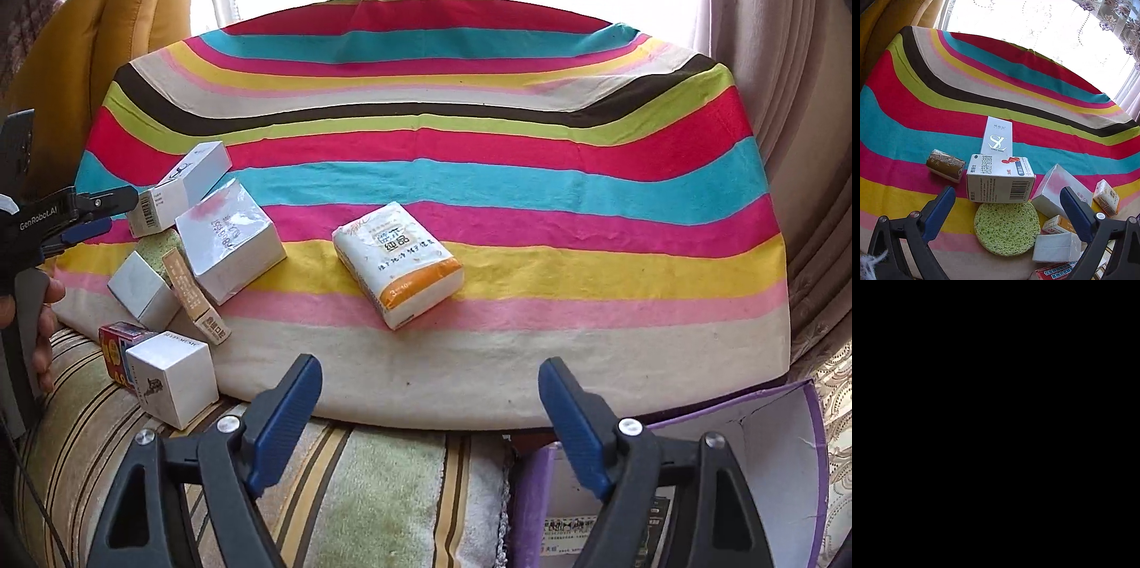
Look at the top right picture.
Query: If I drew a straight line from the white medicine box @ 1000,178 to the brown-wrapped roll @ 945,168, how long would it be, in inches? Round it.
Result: ~3 inches.
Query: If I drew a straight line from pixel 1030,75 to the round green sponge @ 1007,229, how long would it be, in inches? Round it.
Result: ~20 inches.
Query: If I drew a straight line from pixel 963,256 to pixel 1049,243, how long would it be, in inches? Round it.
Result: ~4 inches.
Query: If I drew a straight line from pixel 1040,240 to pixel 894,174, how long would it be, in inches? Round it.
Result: ~8 inches.
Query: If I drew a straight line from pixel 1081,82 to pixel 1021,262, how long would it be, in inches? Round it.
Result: ~27 inches.
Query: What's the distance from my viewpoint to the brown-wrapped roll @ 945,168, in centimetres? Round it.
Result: ~14 centimetres.
